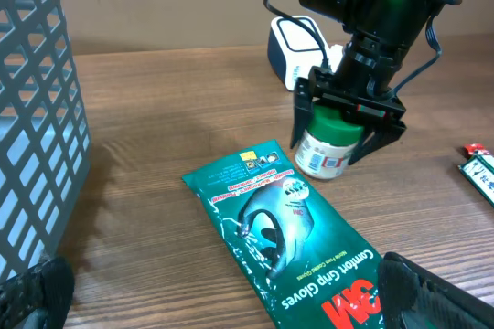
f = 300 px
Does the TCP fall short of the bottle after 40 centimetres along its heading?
nope
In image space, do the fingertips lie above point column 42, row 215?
nope
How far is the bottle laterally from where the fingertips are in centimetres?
right 11.7
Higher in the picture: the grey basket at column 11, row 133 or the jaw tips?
the grey basket at column 11, row 133
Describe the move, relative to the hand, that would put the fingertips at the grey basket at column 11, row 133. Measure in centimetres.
left 14.1; up 0.6; forward 11.2
